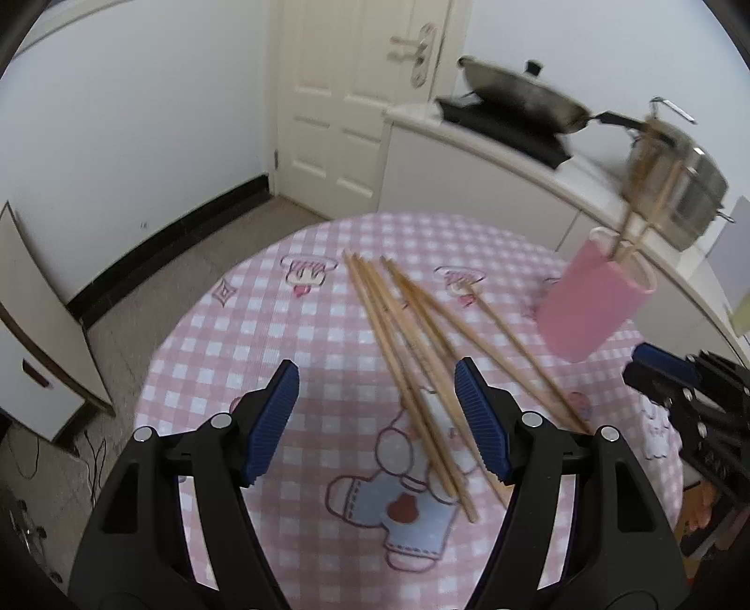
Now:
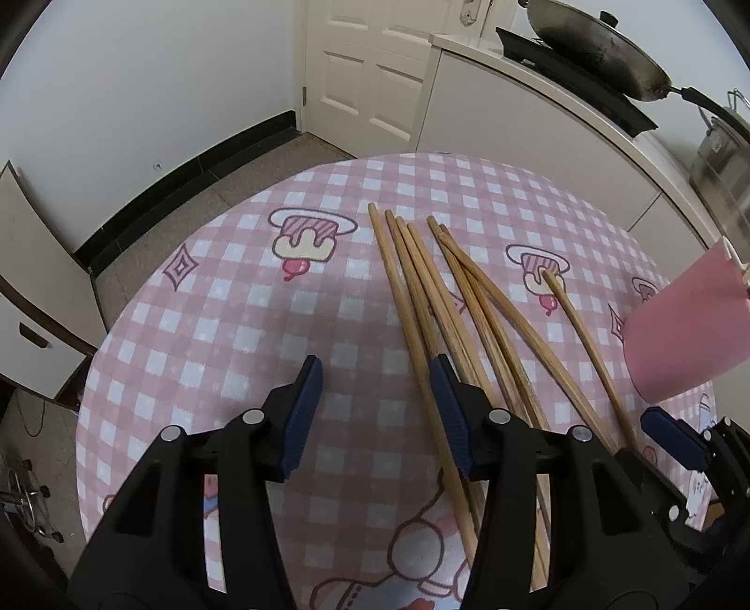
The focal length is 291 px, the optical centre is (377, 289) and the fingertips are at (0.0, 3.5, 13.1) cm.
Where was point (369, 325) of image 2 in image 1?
[349, 319]
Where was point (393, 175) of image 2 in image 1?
[358, 231]
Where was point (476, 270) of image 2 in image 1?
[413, 284]
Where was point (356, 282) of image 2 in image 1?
[339, 296]
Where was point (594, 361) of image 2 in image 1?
[508, 334]
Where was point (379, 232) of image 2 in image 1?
[351, 267]
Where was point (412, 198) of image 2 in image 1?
[371, 245]
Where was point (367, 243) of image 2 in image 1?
[344, 273]
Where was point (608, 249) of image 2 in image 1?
[522, 261]
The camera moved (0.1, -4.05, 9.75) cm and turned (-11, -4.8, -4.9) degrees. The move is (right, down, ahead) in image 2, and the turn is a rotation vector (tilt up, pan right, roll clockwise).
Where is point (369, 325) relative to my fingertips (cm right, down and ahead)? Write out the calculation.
Same point in image 1: (349, 319)
Lens distortion: small
Corrected for the turn = (349, 319) rotated by (11, 4.8, 4.9) degrees = (373, 262)
Shift in y = 262 - 325 = -63 px
Pixels from centre = 262 - 289 = -27 px
Depth = (focal length * move down - pixels from centre * move ahead) / shift = (291 * (-4.05) - (-27) * 9.75) / (-63) = (-1178.55 - (-263.25)) / (-63) = -915.3 / (-63) = 14.5 cm
Right of the camera = (x - centre x) * depth / focal length = (369 - 377) * 14.5 / 291 = -0.4 cm
Down from the camera = (y - centre y) * depth / focal length = (325 - 289) * 14.5 / 291 = 1.8 cm
Offset = (right, down, depth) - fingertips = (-0.4, 1.8, 14.5) - (0.0, 3.5, 13.1) = (-0.4, -1.7, 1.4) cm
Is that point where the fingertips would close? no
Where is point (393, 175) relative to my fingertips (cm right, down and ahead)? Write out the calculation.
Same point in image 1: (358, 231)
Lens distortion: small
Corrected for the turn = (358, 231) rotated by (11, 4.8, 4.9) degrees = (390, 170)
Shift in y = 170 - 175 = -5 px, too small to triangulate
Estimated depth ~ 20.0 cm
Right of the camera ~ 1.2 cm
Down from the camera ~ -8.3 cm
Offset = (right, down, depth) - fingertips = (1.2, -8.3, 20.0) - (0.0, 3.5, 13.1) = (1.2, -11.8, 6.9) cm
Is that point where the fingertips would close? no
